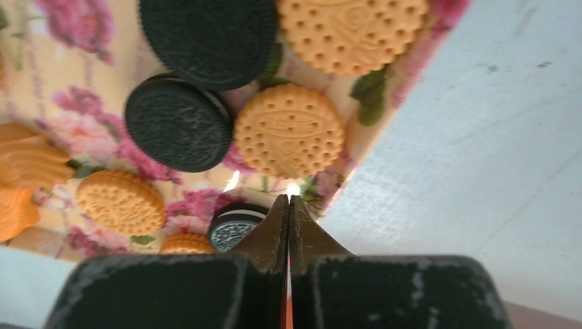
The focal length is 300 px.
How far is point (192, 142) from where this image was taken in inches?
5.16

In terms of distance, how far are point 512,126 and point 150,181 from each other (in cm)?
18.7

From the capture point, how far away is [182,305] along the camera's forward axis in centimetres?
3.1

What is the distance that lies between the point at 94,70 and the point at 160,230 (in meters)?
0.109

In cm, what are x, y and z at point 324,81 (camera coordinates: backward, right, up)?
(-12.2, 1.3, 3.5)

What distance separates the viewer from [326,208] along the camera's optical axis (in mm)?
152

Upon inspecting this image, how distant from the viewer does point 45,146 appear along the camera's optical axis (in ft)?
0.496

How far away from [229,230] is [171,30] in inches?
4.29

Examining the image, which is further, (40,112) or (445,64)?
(40,112)

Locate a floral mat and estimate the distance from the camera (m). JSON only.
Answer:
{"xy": [48, 75], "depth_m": 0.131}

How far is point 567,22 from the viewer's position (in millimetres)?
104

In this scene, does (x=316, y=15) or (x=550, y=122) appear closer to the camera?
(x=316, y=15)

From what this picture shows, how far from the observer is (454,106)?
0.422 ft

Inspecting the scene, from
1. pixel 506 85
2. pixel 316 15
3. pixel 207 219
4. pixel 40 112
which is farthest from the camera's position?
pixel 207 219

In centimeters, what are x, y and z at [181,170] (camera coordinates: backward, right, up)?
(-14.0, -5.3, -0.2)

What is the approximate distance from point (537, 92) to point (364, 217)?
4.06 inches

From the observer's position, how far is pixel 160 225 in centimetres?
17.9

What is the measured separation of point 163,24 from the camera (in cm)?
10.1
